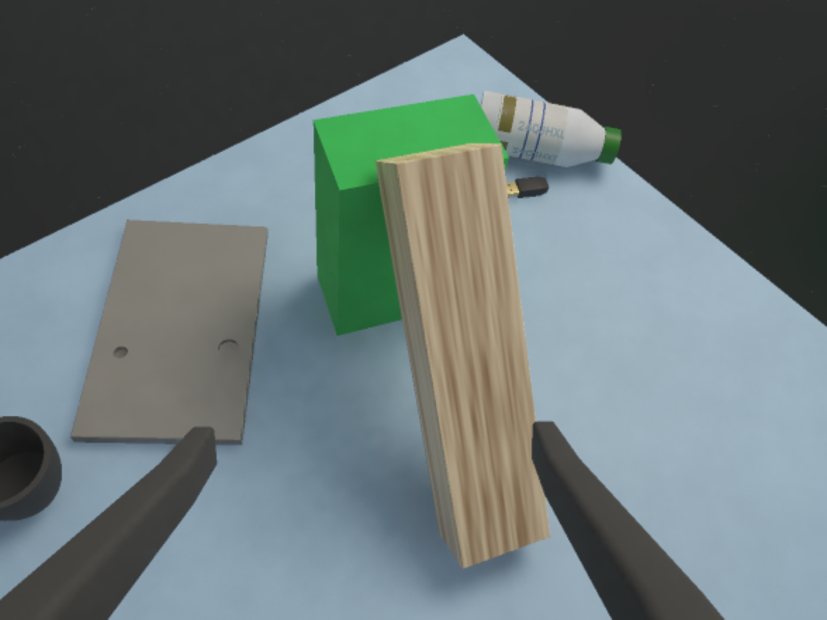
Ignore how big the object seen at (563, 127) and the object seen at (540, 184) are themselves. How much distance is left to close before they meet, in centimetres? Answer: 1.5
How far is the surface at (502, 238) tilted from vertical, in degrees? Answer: 44
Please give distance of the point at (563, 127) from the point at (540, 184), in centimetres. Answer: 5.0
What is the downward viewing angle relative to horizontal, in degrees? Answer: 58
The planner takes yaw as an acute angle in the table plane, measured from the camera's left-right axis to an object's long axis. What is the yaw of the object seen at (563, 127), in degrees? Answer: 10
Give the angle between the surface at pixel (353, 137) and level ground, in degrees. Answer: 0
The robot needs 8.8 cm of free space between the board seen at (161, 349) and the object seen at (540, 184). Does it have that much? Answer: yes
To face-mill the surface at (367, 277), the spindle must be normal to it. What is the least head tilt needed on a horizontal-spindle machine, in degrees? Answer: 0
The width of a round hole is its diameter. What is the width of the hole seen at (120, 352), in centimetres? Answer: 0.9
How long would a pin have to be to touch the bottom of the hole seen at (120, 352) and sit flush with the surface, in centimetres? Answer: 0.5
